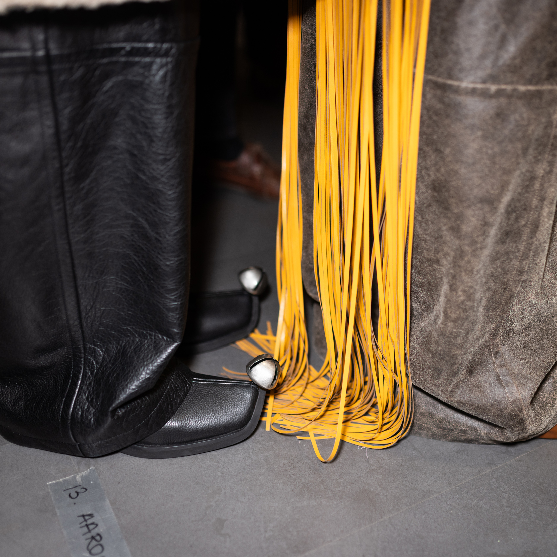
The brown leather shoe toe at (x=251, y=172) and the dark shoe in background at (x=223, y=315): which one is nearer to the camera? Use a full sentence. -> Of the brown leather shoe toe at (x=251, y=172) and the dark shoe in background at (x=223, y=315), the lower depth value goes to the dark shoe in background.
